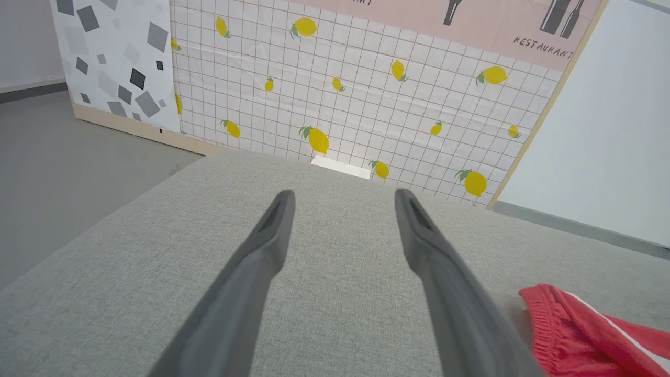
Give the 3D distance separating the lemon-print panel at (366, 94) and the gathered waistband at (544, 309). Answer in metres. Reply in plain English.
It's about 0.746 metres.
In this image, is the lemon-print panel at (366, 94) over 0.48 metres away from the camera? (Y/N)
Y
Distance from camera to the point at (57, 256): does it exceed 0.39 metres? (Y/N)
N
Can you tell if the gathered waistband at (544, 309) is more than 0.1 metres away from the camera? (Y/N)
Y
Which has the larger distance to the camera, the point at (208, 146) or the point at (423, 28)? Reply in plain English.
It's the point at (208, 146).
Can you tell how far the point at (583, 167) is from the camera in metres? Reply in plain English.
Close to 0.971 metres.
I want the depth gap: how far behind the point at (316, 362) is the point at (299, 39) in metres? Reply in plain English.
The point at (299, 39) is 0.624 metres farther back.
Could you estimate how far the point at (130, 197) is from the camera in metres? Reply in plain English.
The point at (130, 197) sits about 0.823 metres away.
